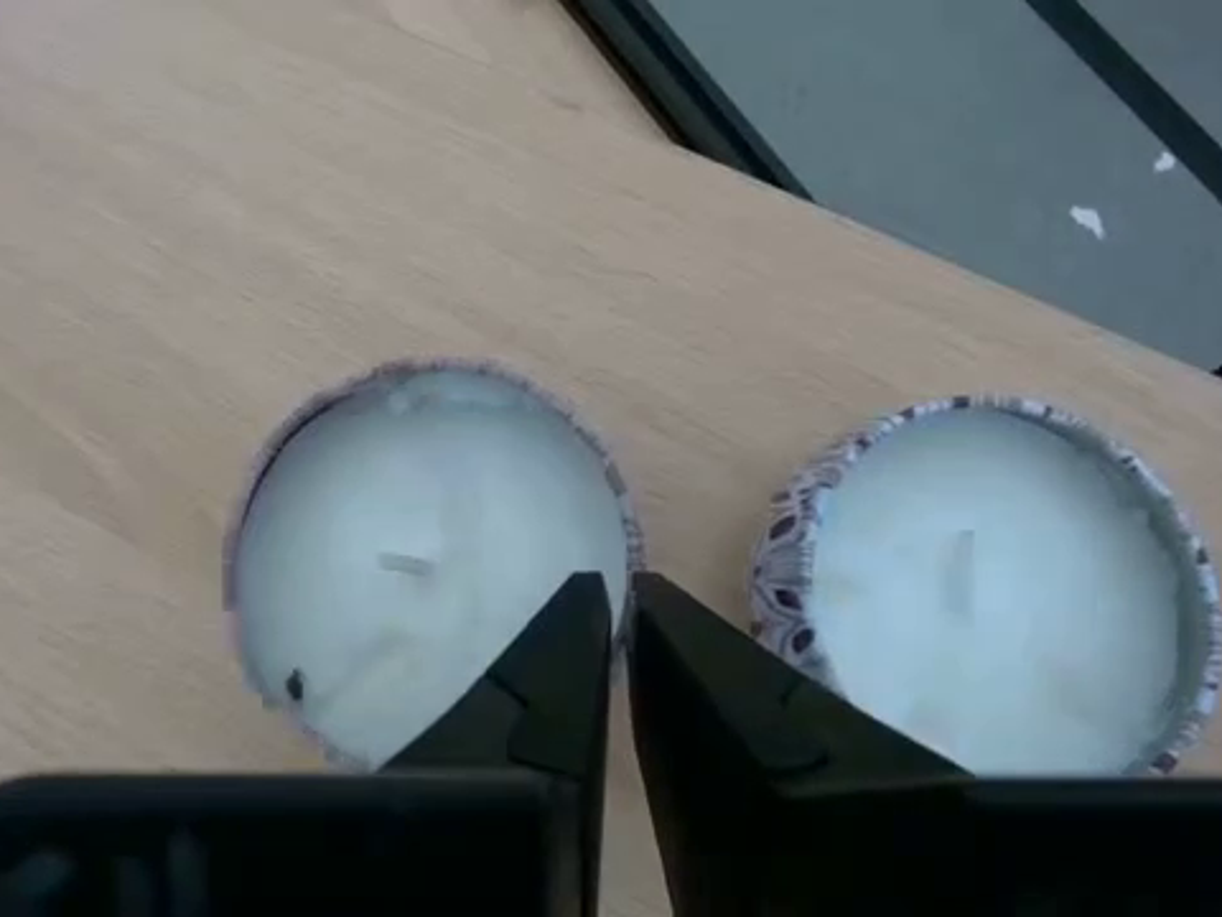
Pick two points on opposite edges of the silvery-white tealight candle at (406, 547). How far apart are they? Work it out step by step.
Physical size ≈ 5.9 cm
Opposite edges: (242, 644), (592, 439)
Apparent size = √((592 - 242)² + (644 - 439)²) = 406 px
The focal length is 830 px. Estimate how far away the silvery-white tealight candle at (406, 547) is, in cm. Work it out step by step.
Depth = focal length · physical size / apparent size = 830 · 5.9 / 406 = 12.1 cm
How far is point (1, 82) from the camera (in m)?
0.17
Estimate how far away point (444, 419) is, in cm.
12.4
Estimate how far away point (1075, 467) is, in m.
0.12
